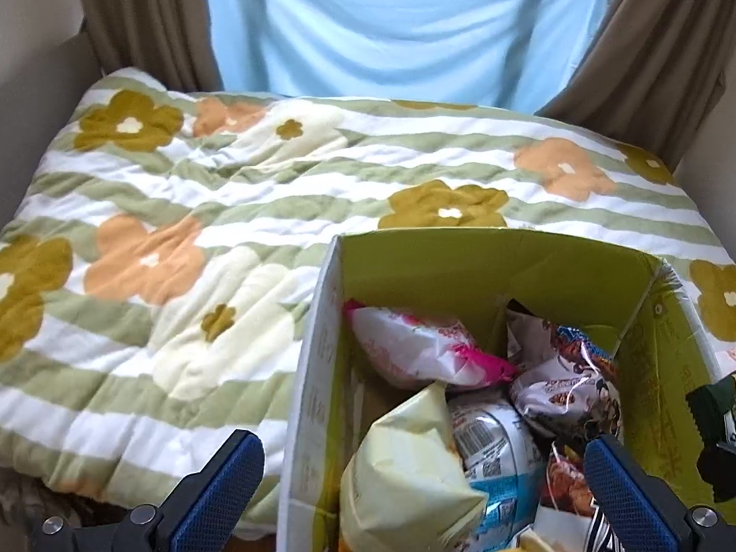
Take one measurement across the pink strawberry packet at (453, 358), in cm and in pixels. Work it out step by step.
True span: about 11.1 cm
Edges: (356, 340), (516, 370)
Span in pixels = sqrt((516 - 356)^2 + (370 - 340)^2) = 163 px
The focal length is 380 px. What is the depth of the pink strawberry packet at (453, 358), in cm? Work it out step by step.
Depth = focal length * true span / span in pixels = 380 * 11.1 / 163 = 25.9 cm
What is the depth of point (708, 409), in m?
0.114
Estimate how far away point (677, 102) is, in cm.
95.9
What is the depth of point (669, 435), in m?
0.232
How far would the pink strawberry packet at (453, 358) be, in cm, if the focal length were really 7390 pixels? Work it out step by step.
Depth = focal length * true span / span in pixels = 7390 * 11.1 / 163 = 503.2 cm
